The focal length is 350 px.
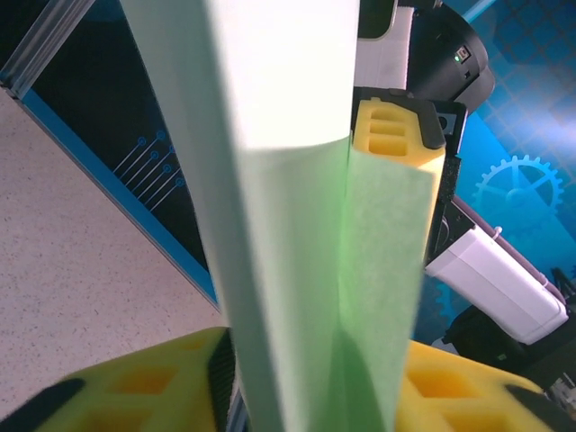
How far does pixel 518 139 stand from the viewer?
23.77 inches

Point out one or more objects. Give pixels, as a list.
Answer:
- paper (288, 180)

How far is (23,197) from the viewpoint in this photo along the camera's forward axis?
0.507 meters

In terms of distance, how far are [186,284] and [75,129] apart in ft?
1.341

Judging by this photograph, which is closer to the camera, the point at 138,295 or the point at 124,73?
the point at 138,295

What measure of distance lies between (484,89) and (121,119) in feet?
2.246

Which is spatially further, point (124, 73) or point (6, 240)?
point (124, 73)

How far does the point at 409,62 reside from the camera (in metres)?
0.201

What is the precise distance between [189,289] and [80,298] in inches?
8.55

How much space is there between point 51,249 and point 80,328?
0.406ft

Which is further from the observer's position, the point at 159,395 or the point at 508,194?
the point at 508,194

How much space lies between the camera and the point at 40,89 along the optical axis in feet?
2.350

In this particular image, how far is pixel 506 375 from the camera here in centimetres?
6.4

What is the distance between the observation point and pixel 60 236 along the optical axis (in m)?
0.513

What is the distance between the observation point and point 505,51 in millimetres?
567

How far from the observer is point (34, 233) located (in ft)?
1.581

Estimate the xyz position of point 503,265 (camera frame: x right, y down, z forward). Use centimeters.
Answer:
(18.4, 4.3, 29.6)

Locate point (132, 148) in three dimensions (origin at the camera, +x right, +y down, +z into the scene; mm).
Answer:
(-321, -138, 722)
